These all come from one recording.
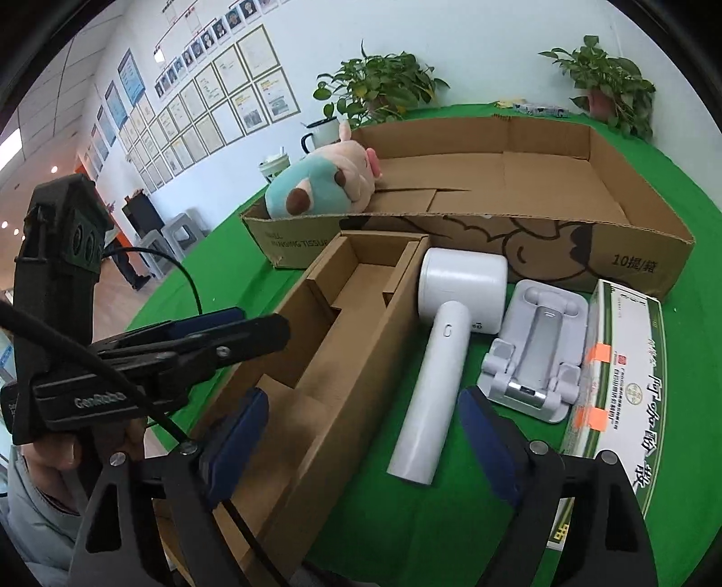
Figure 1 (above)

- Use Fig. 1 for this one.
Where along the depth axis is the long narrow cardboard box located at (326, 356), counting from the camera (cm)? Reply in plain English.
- Looking through the camera, the long narrow cardboard box located at (326, 356) is about 20.6 cm away.
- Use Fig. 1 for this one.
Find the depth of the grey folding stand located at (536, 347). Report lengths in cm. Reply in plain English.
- The grey folding stand located at (536, 347) appears at a camera distance of 16.2 cm.
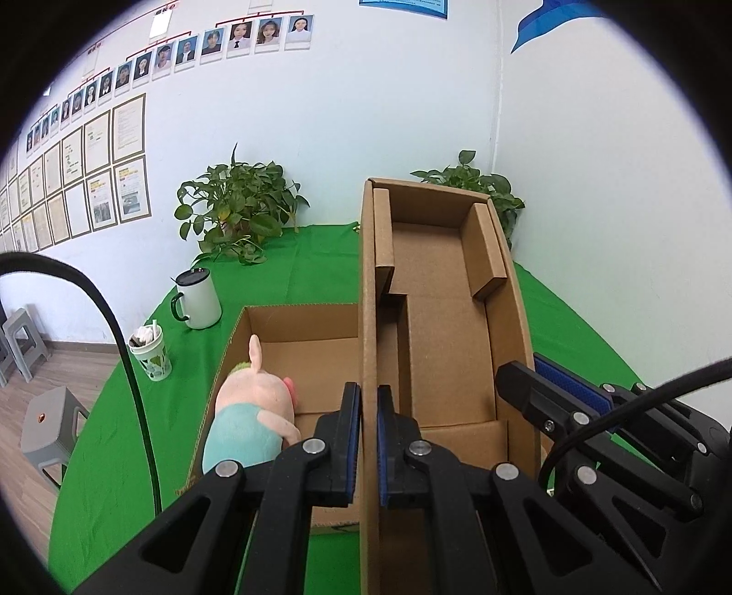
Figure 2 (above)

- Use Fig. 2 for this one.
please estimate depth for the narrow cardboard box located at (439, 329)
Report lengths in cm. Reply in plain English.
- The distance between the camera and the narrow cardboard box located at (439, 329) comes out to 13.7 cm.
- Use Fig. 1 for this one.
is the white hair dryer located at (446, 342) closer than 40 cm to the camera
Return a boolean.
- True
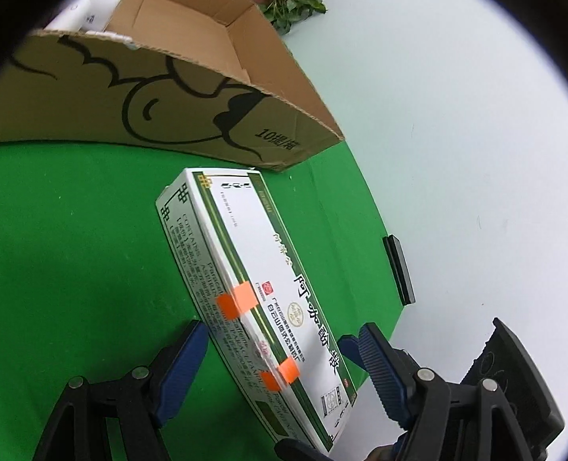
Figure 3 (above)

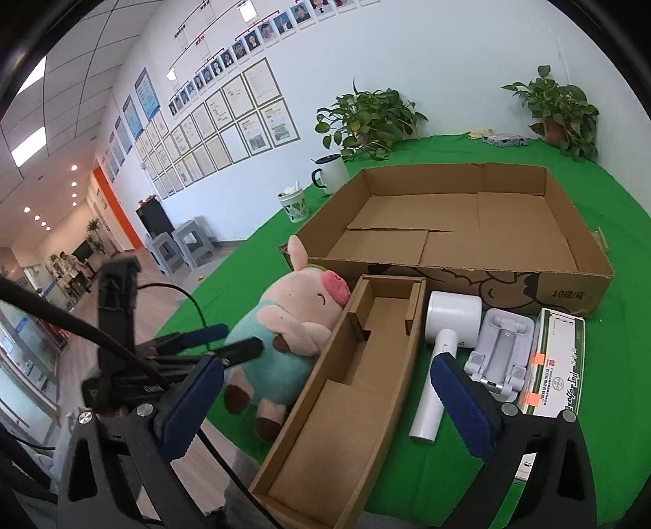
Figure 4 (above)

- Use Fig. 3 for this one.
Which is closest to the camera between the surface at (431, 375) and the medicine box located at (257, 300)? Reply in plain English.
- Comparing the surface at (431, 375) and the medicine box located at (257, 300), the smaller distance from the camera belongs to the surface at (431, 375).
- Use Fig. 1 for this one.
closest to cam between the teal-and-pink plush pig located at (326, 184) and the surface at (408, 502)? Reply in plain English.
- In the comparison between the teal-and-pink plush pig located at (326, 184) and the surface at (408, 502), the closer to the camera is the surface at (408, 502).
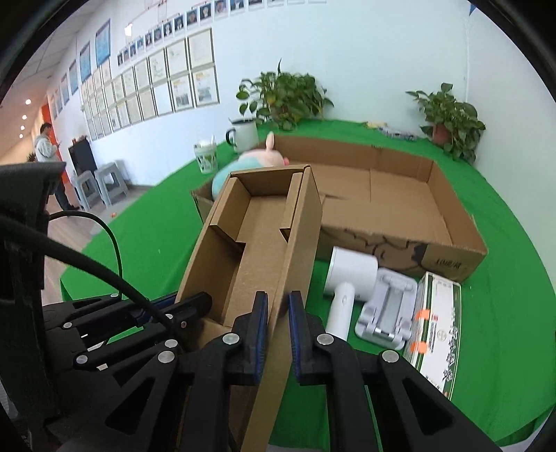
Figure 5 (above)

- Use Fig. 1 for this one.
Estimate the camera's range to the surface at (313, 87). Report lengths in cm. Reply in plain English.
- The surface at (313, 87) is at a depth of 110.1 cm.
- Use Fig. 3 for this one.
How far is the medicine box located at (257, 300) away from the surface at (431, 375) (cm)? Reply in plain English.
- The straight-line distance between the medicine box located at (257, 300) and the surface at (431, 375) is 8.0 cm.
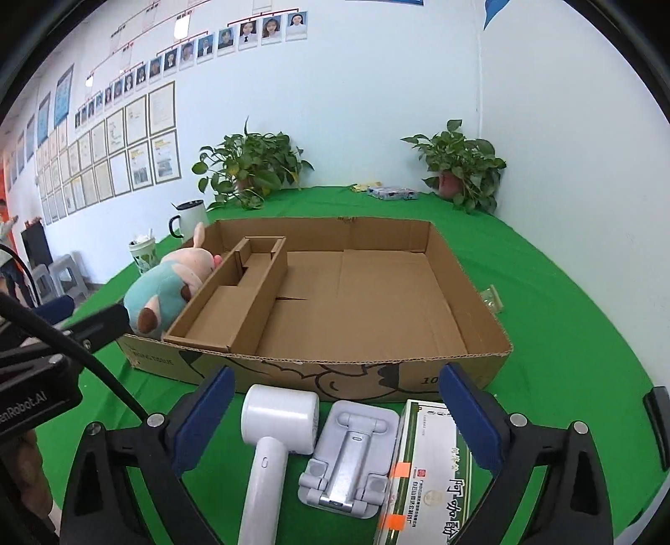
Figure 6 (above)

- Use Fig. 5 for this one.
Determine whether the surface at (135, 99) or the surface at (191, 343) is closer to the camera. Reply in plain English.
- Checking the surface at (135, 99) against the surface at (191, 343), the one with less depth is the surface at (191, 343).
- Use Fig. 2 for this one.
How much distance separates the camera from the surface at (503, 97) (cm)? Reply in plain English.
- In camera coordinates, the surface at (503, 97) has a depth of 84.5 cm.
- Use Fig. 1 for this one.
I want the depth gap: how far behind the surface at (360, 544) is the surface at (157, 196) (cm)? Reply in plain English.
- Along the depth axis, the surface at (157, 196) lies beyond the surface at (360, 544) by 241.7 cm.
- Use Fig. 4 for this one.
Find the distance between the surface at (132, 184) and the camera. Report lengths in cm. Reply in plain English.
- The range from the camera to the surface at (132, 184) is 307.3 cm.
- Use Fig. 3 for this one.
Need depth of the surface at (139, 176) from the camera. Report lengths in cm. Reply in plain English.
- Seen from the camera, the surface at (139, 176) lies at a depth of 11.8 cm.
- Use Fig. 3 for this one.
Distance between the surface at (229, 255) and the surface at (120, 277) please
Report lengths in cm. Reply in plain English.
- Going straight from the surface at (229, 255) to the surface at (120, 277) covers 5.4 cm.
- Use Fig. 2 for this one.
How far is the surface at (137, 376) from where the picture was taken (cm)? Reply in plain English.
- The surface at (137, 376) appears at a camera distance of 37.3 cm.
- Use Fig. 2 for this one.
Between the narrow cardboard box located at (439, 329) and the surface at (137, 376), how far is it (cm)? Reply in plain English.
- The vector from the surface at (137, 376) to the narrow cardboard box located at (439, 329) has a length of 52.9 cm.
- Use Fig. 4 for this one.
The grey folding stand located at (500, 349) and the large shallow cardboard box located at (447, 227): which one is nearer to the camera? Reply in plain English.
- In the comparison between the grey folding stand located at (500, 349) and the large shallow cardboard box located at (447, 227), the closer to the camera is the grey folding stand.
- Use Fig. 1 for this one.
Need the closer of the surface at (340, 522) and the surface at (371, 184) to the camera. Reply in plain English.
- Between the surface at (340, 522) and the surface at (371, 184), the one closer to the camera is the surface at (340, 522).
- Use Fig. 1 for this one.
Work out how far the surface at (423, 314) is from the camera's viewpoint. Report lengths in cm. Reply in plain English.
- The surface at (423, 314) appears at a camera distance of 20.2 cm.
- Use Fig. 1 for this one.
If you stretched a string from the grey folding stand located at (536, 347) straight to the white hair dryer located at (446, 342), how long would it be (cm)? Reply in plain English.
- The distance from the grey folding stand located at (536, 347) to the white hair dryer located at (446, 342) is 6.6 cm.
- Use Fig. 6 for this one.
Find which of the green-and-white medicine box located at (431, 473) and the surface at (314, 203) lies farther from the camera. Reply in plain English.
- Checking the green-and-white medicine box located at (431, 473) against the surface at (314, 203), the farther from the camera turns out to be the surface at (314, 203).
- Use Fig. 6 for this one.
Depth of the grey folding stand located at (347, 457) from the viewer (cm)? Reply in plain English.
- The grey folding stand located at (347, 457) appears at a camera distance of 17.6 cm.
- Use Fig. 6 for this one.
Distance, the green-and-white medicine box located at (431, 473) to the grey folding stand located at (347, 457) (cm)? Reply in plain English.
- The direct distance between the green-and-white medicine box located at (431, 473) and the grey folding stand located at (347, 457) works out to 6.9 cm.
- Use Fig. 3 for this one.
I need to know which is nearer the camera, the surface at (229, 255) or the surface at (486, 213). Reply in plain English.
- Comparing the surface at (229, 255) and the surface at (486, 213), the smaller distance from the camera belongs to the surface at (229, 255).
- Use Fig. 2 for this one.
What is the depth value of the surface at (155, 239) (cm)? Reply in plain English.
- The distance between the camera and the surface at (155, 239) comes out to 104.7 cm.
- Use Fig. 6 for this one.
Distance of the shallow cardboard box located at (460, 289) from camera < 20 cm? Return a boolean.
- False
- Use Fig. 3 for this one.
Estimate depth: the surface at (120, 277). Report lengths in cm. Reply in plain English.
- From the look of it, the surface at (120, 277) is 9.1 cm from the camera.
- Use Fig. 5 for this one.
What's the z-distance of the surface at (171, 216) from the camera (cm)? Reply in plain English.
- Relative to the camera, the surface at (171, 216) sits at a depth of 42.6 cm.
